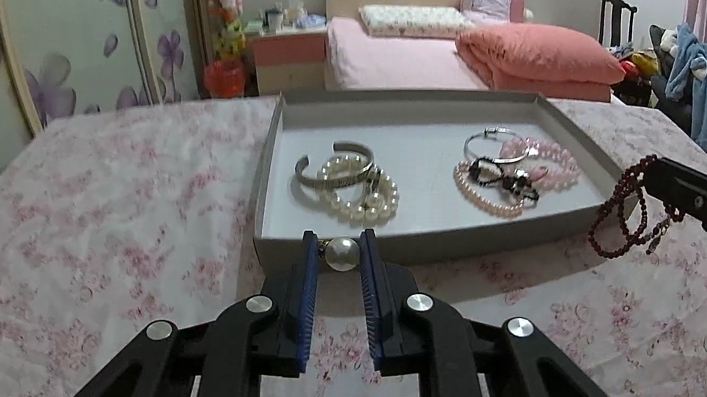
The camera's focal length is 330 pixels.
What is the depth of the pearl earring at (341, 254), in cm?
13.2
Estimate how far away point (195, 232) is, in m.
0.23
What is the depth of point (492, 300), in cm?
17.9
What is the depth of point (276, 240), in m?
0.18
